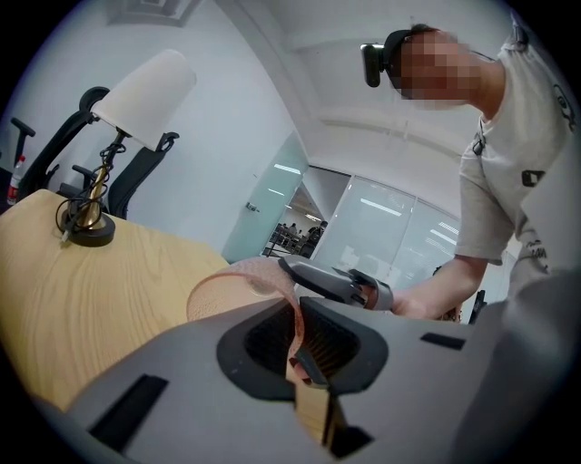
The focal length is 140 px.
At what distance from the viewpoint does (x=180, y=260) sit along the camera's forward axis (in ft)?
0.963

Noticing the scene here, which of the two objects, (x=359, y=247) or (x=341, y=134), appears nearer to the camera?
(x=359, y=247)

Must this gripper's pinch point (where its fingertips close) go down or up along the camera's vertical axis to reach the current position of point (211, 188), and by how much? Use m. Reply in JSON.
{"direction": "up", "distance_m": 0.514}

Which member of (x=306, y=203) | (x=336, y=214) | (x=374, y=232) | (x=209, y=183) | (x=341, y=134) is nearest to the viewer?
(x=209, y=183)

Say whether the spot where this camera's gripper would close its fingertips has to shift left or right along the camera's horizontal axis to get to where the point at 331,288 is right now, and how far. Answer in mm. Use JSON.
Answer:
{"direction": "right", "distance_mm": 29}

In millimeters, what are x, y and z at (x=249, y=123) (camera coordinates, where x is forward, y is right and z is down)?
(1299, -497, -1244)

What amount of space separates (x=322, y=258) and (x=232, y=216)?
1.430 meters

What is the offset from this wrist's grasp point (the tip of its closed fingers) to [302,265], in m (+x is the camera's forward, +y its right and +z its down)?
(0.014, 0.001, -0.022)

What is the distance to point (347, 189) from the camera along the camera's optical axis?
2134 millimetres

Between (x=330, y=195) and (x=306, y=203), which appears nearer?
(x=330, y=195)

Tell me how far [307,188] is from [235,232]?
1955 millimetres

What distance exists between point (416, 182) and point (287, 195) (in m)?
2.234

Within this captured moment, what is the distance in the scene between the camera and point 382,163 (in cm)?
198.8

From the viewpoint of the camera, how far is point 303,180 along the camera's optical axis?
2774 millimetres

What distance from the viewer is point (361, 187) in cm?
205.8

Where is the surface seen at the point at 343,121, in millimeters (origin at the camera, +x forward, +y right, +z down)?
(2165, 996, -2149)

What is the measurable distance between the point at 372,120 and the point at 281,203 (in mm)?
2234

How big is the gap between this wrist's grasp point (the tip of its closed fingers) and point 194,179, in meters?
1.520

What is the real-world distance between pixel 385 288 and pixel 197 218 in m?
1.662

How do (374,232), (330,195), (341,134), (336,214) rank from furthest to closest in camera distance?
(330,195) > (341,134) > (336,214) > (374,232)

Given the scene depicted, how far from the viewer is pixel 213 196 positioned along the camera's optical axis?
4.536 feet

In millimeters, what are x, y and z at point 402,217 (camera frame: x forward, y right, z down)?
(1732, 1651, -218)

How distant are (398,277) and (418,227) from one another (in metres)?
0.800

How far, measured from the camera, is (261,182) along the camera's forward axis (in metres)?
1.863

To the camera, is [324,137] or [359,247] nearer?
[359,247]

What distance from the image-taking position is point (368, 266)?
178.0 cm

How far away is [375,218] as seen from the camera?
1.884 m
